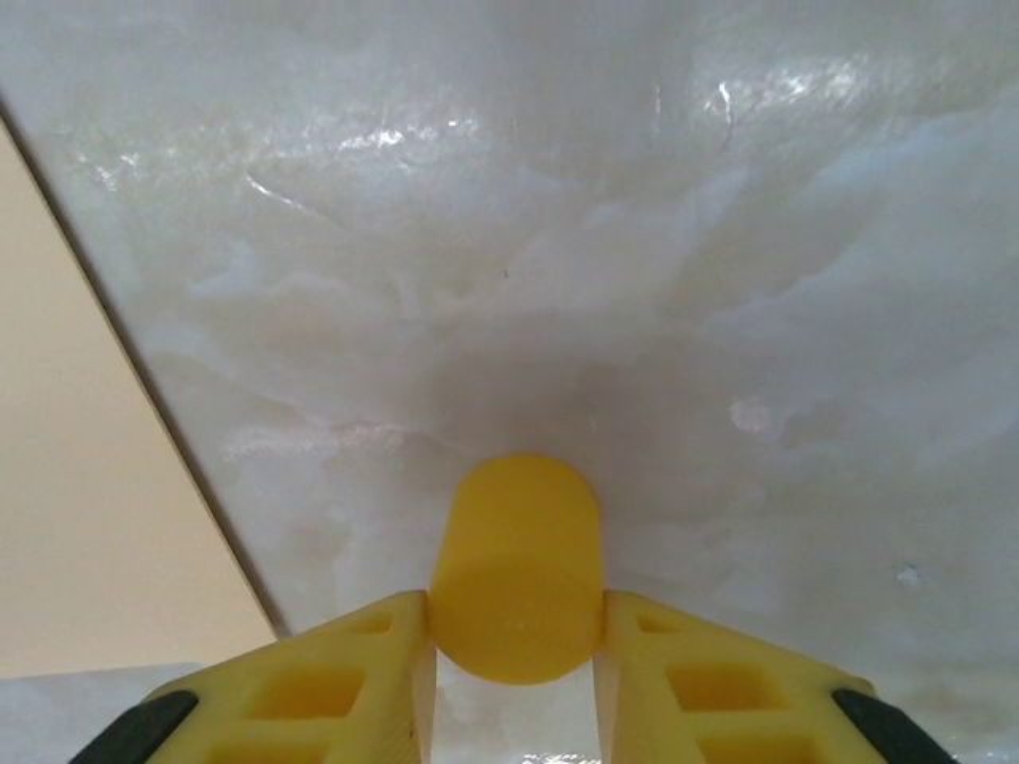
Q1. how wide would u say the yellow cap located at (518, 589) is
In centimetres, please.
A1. 2.4 cm.

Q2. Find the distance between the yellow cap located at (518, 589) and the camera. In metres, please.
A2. 0.085 m.

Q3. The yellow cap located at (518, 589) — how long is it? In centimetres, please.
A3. 3.4 cm.

